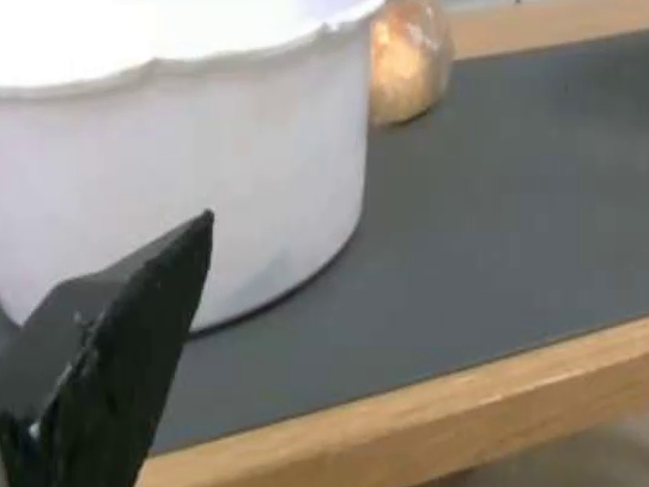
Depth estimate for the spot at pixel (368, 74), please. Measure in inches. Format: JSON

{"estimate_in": 11.2}

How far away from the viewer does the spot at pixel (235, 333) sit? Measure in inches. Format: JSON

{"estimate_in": 10.4}

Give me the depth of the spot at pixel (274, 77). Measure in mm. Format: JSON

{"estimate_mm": 236}

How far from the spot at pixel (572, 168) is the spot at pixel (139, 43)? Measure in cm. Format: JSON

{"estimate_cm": 28.2}

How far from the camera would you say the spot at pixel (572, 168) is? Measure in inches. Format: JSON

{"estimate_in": 13.6}

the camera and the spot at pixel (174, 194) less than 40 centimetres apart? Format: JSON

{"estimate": true}

